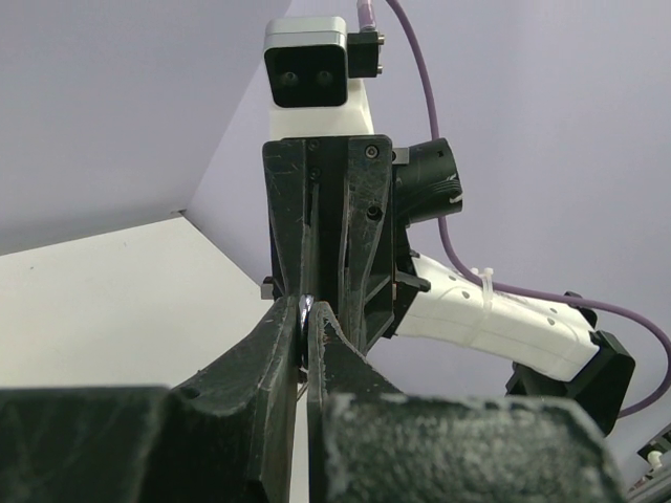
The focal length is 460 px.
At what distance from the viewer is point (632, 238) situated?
0.730m

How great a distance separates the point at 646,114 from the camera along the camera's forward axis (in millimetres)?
689

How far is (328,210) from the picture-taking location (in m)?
0.246

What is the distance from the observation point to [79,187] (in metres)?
0.749

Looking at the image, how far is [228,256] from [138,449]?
1.046 m

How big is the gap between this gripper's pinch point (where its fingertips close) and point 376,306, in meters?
0.107

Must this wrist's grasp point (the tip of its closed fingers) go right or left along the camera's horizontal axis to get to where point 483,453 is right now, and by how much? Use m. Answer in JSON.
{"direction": "right", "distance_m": 0.020}

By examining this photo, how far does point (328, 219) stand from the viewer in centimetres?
24.6

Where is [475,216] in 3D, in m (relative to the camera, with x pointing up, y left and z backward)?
(0.063, -0.249, -0.819)

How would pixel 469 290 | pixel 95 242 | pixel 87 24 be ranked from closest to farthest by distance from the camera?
pixel 469 290 < pixel 87 24 < pixel 95 242

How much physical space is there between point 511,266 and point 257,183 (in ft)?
1.761

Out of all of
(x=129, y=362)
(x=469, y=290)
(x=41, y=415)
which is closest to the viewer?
(x=41, y=415)

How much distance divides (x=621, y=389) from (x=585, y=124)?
18.87 inches

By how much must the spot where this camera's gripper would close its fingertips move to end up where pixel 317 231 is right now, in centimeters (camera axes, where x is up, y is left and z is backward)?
(2.9, 0.1, -9.3)

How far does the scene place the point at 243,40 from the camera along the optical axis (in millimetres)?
829

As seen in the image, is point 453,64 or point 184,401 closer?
point 184,401

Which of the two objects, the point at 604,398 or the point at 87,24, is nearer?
the point at 604,398

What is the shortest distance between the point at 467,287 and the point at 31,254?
0.668 meters

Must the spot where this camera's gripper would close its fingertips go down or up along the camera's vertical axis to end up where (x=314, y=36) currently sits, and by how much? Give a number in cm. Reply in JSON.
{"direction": "up", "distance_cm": 12.3}

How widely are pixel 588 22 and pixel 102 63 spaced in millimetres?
713

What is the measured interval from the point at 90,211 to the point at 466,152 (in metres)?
0.679

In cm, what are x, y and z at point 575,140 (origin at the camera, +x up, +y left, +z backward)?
(17.6, -38.0, -73.1)

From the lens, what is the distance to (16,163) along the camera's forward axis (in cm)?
62.7

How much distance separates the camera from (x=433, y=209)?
1.044 ft

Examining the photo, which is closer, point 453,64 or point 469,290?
point 469,290

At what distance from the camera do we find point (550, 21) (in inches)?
27.84

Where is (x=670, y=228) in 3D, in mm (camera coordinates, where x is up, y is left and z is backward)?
(35, -515, -709)
